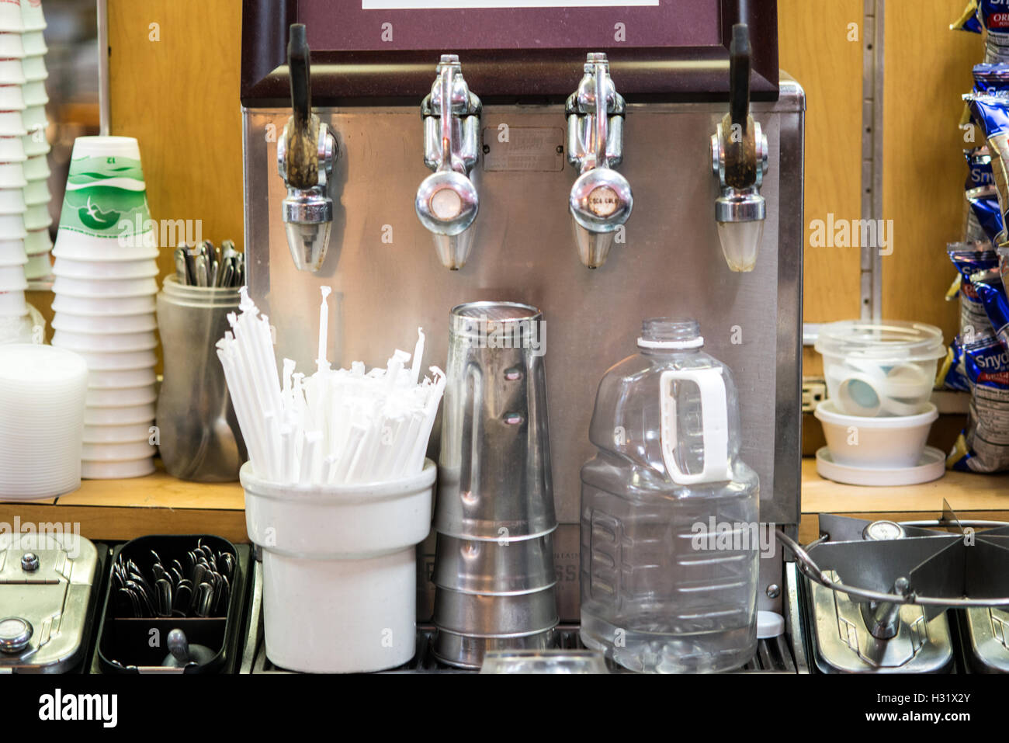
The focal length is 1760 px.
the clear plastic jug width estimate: 0.14 metres
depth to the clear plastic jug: 1.36 metres
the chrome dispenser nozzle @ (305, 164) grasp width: 0.04 metres
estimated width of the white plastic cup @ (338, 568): 0.14 metres
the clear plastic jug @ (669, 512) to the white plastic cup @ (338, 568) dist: 0.26 metres
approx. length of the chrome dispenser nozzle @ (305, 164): 0.19 metres
